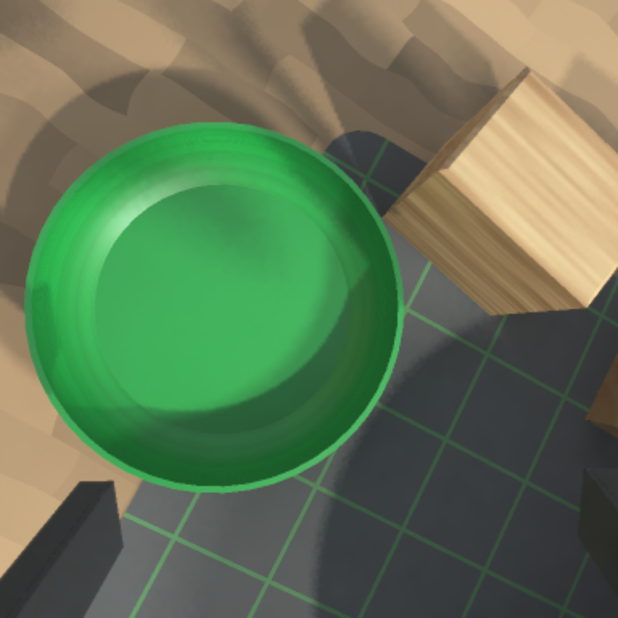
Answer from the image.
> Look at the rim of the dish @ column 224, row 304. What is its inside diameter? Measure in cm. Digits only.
9.2
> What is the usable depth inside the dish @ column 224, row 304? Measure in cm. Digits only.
1.8
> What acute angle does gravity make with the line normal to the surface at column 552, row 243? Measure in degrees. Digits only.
0
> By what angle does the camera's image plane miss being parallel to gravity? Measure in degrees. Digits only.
83
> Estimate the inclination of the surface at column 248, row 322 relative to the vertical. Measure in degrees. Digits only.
90
